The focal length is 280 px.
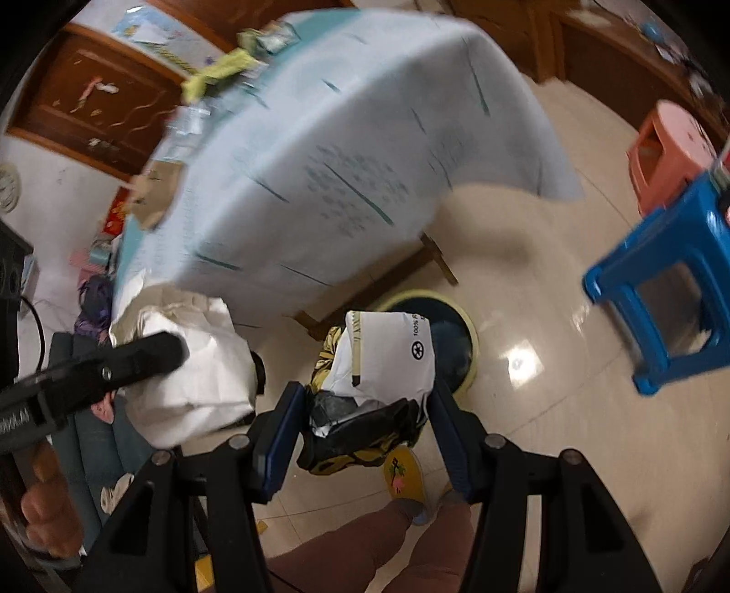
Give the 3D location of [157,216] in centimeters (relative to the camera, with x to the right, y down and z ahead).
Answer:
(-27.5, -12.8, 27.7)

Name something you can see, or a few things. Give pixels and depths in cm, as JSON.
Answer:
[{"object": "tile floor", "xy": [547, 356], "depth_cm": 60.8}]

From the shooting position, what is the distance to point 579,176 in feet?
1.992

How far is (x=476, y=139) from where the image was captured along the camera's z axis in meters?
0.233

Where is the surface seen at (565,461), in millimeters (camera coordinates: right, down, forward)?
(61, 45, 60)

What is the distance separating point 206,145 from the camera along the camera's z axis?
0.268 m

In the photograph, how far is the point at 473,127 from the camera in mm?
216

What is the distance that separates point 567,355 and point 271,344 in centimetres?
100.3

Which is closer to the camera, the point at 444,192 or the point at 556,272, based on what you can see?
the point at 444,192

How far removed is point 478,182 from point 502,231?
49.2 centimetres

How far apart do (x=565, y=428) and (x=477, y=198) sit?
710mm

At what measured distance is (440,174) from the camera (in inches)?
10.52

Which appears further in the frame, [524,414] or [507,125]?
[524,414]

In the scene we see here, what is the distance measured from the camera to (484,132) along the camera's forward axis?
22.1 cm

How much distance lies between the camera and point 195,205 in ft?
0.757

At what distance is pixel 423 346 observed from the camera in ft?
0.406

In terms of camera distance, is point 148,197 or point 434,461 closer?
point 148,197

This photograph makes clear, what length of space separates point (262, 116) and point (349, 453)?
28.4 centimetres
